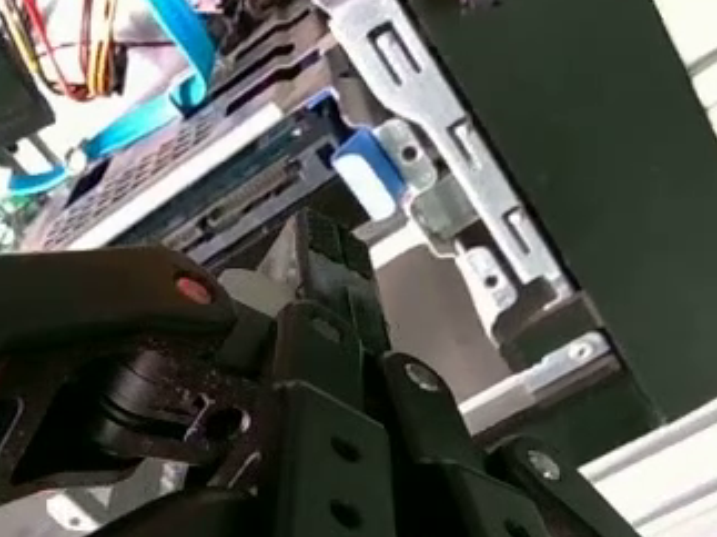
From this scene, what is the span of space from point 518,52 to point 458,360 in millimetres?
107

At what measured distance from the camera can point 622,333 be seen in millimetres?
192

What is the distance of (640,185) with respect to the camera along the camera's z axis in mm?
178

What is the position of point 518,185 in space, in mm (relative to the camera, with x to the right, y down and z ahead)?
(31, -16, 180)

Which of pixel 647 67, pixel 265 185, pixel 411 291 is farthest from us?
pixel 411 291

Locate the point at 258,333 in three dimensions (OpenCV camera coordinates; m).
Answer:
(-0.014, 0.009, 0.123)

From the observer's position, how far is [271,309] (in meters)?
0.133

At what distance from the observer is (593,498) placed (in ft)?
0.400

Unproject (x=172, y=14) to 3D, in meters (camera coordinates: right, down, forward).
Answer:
(-0.045, -0.062, 0.214)

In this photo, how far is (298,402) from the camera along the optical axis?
9.6cm

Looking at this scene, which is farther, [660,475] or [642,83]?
[660,475]

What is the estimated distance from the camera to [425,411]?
12.1 cm

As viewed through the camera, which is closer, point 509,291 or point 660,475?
point 509,291

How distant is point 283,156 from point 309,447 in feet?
0.366

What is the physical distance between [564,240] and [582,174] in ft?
0.045

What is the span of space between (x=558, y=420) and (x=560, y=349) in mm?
17

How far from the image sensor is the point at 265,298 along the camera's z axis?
0.450 ft

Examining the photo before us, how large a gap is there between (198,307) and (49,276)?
0.066 ft

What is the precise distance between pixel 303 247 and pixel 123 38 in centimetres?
19.6

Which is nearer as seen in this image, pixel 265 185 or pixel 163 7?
pixel 265 185

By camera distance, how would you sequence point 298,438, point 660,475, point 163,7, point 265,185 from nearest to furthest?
point 298,438
point 265,185
point 163,7
point 660,475

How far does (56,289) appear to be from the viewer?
97mm

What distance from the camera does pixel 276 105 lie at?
193 mm
